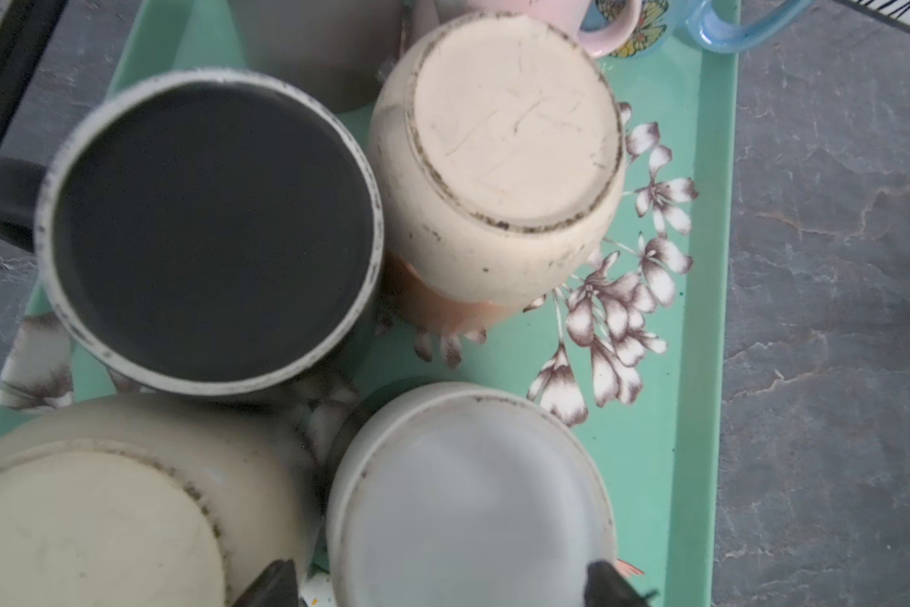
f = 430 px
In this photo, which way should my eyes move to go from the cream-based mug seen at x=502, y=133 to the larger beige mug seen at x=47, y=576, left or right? Left.
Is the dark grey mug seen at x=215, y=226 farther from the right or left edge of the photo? Right.
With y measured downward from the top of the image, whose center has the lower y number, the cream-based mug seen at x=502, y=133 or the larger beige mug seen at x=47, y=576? The cream-based mug.
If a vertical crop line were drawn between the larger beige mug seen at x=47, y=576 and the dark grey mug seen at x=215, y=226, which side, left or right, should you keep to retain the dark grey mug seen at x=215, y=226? Right.
